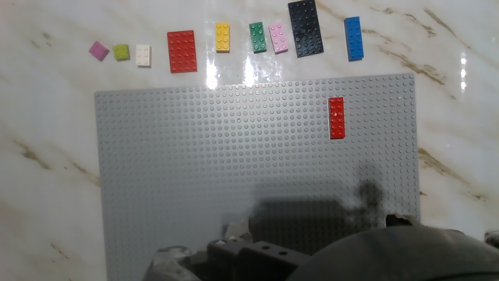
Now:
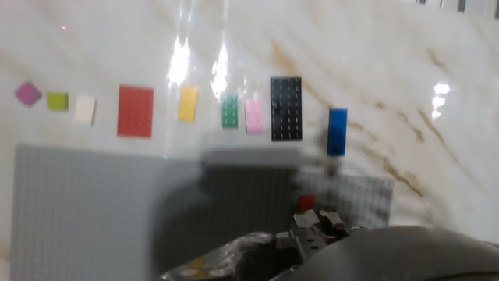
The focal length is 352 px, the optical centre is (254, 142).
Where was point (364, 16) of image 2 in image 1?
out of view
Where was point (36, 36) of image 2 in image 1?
out of view
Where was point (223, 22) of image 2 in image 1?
out of view
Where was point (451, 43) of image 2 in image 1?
out of view
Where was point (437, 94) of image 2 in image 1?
out of view
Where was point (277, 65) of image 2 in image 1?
out of view
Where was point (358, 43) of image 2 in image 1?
out of view
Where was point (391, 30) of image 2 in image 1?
out of view
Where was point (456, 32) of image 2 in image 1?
out of view
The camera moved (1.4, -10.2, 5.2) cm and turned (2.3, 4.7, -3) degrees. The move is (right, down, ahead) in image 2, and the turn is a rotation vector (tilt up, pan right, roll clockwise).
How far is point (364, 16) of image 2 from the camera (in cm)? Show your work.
Same point in image 1: out of view, so can't triangulate
Estimated depth ≈ 36.4 cm
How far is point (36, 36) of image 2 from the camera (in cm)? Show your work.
Same point in image 1: out of view, so can't triangulate
Estimated depth ≈ 33.2 cm
